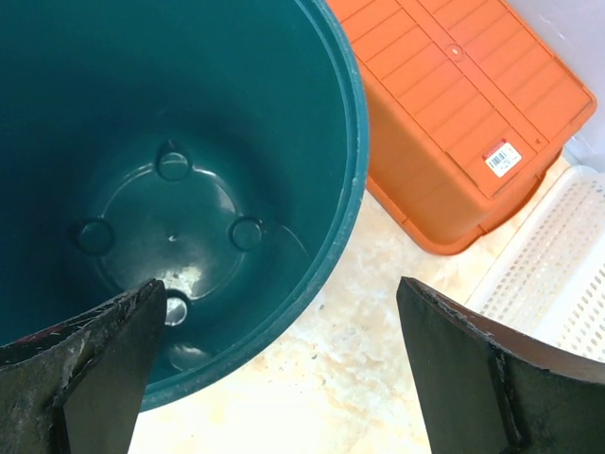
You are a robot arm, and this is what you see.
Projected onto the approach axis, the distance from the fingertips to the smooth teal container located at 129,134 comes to 9.3 inches.
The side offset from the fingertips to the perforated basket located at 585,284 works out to 12.3 inches to the right.
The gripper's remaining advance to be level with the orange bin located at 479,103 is 12.4 inches.
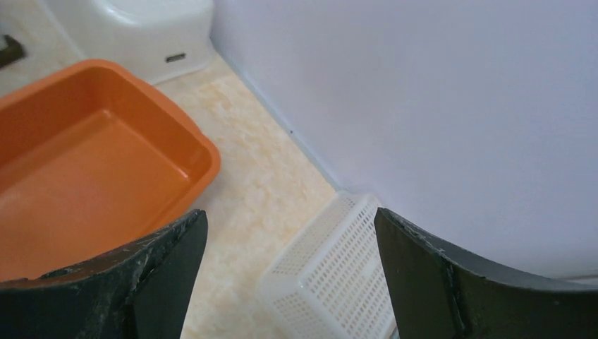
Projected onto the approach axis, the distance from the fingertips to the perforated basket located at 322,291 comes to 4.0 inches.
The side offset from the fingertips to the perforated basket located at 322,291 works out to 1.8 inches to the right.
